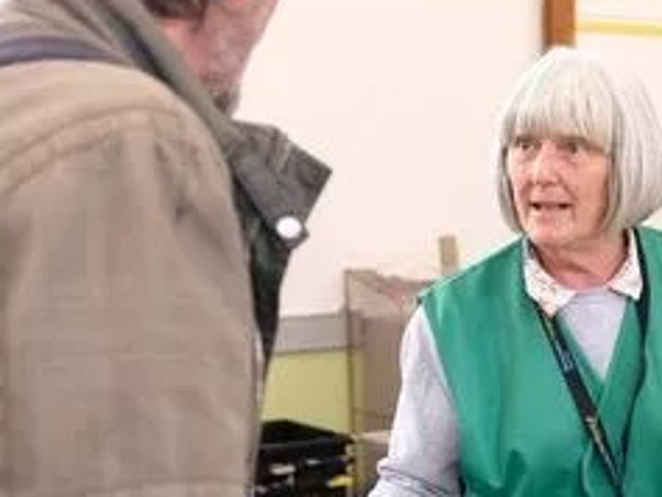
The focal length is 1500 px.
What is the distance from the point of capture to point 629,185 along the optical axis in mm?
1843

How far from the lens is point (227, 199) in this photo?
0.78 m

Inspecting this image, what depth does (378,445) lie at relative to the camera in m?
3.93

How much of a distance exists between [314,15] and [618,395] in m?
3.76

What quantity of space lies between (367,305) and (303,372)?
1.10ft

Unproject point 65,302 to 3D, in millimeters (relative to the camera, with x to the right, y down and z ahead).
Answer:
(-125, 26, 703)

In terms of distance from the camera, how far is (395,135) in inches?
220

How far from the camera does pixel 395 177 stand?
5584mm

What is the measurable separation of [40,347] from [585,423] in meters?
1.16

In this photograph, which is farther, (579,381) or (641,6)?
(641,6)

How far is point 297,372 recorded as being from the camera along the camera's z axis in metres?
5.34

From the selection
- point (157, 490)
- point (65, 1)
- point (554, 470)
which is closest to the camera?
point (157, 490)

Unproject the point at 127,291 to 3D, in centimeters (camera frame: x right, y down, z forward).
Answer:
(-10, 2, 71)

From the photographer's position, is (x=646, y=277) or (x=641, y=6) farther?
(x=641, y=6)

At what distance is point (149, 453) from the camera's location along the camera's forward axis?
71cm

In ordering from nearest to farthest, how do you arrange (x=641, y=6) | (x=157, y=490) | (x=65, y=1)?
(x=157, y=490)
(x=65, y=1)
(x=641, y=6)

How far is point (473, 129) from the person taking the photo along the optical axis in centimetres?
579

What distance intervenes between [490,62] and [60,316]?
17.1 feet

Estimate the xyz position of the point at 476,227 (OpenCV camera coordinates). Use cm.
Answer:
(56, -8, 577)

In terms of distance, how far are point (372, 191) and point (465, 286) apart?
3.68 metres

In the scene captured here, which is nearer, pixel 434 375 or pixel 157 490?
pixel 157 490

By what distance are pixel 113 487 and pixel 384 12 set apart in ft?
16.3

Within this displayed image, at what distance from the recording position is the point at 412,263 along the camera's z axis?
18.2ft
